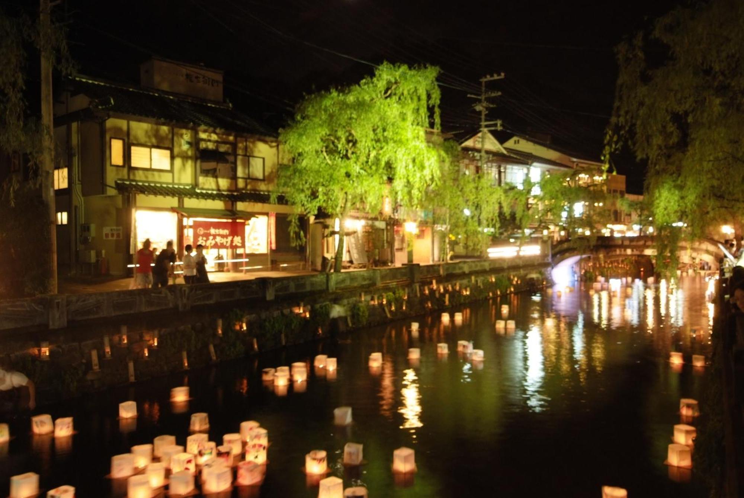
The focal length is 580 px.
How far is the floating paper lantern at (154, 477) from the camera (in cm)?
817.2
